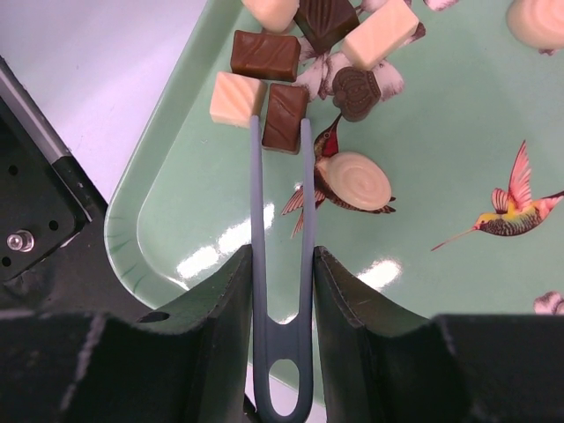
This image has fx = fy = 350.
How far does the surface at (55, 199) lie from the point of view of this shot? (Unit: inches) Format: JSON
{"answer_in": 8.1}
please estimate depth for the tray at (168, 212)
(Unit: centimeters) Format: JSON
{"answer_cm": 20.5}
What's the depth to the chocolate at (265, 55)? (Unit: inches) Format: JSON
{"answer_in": 6.9}
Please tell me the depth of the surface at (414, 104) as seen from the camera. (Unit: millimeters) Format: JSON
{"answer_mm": 185}
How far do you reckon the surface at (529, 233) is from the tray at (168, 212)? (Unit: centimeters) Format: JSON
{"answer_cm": 20.5}
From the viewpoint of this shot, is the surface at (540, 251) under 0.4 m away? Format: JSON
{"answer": true}
